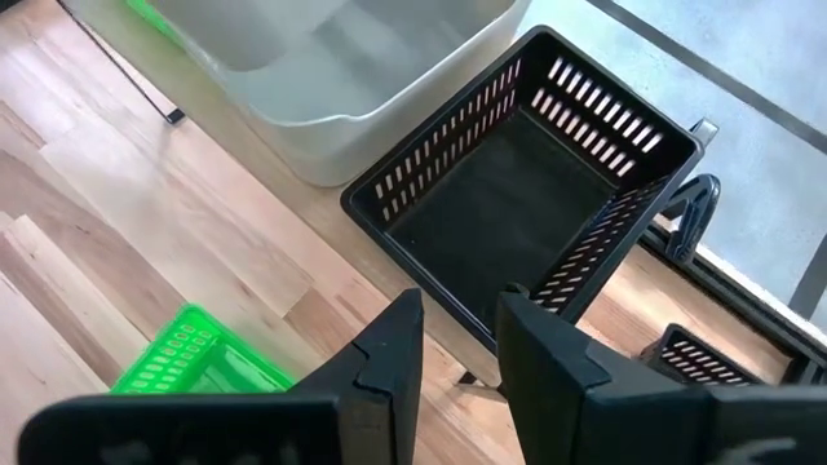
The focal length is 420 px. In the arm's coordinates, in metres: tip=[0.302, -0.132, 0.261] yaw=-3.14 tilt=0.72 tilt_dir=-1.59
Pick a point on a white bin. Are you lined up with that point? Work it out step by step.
White bin: pixel (340, 70)
Spot straight below the gripper: (434, 350)
Gap right in the picture ~ -0.063 m
Gap up in the picture ~ 0.182 m
Picture right, in the arm's axes = (cos(yaw), sin(yaw)) = (cos(-3.14), sin(-3.14)) = (-1.000, -0.002)
Picture up, in the arm's axes = (-sin(yaw), cos(yaw)) = (0.002, -1.000)
Move = gap right * picture right + gap up * picture up = -0.063 * (-1.000, -0.002) + 0.182 * (0.002, -1.000) = (0.063, -0.182) m
Target = tip + move = (0.302, -0.132) + (0.063, -0.182) = (0.365, -0.314) m
Length of the move = sqrt(0.063**2 + (-0.182)**2) = 0.193 m
Lined up (within 0.02 m)? 0.193 >= 0.02, so no
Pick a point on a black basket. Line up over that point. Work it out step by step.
Black basket: pixel (526, 213)
Spot straight below the gripper: (434, 350)
Gap right in the picture ~ 0.054 m
Gap up in the picture ~ 0.077 m
Picture right, in the arm's axes = (cos(yaw), sin(yaw)) = (cos(-3.14), sin(-3.14)) = (-1.000, -0.002)
Picture up, in the arm's axes = (-sin(yaw), cos(yaw)) = (0.002, -1.000)
Move = gap right * picture right + gap up * picture up = 0.054 * (-1.000, -0.002) + 0.077 * (0.002, -1.000) = (-0.054, -0.077) m
Target = tip + move = (0.302, -0.132) + (-0.054, -0.077) = (0.248, -0.209) m
Length of the move = sqrt((-0.054)**2 + (-0.077)**2) = 0.094 m
Lined up already (within 0.02 m)? 0.094 >= 0.02, so no
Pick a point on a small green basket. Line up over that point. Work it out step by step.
Small green basket: pixel (199, 361)
Spot straight below the gripper: (434, 350)
Gap right in the picture ~ -0.194 m
Gap up in the picture ~ 0.001 m
Picture right, in the arm's axes = (cos(yaw), sin(yaw)) = (cos(-3.14), sin(-3.14)) = (-1.000, -0.002)
Picture up, in the arm's axes = (-sin(yaw), cos(yaw)) = (0.002, -1.000)
Move = gap right * picture right + gap up * picture up = -0.194 * (-1.000, -0.002) + 0.001 * (0.002, -1.000) = (0.194, -0.001) m
Target = tip + move = (0.302, -0.132) + (0.194, -0.001) = (0.496, -0.133) m
Length of the move = sqrt(0.194**2 + (-0.001)**2) = 0.194 m
Lined up already (within 0.02 m)? 0.194 >= 0.02, so no
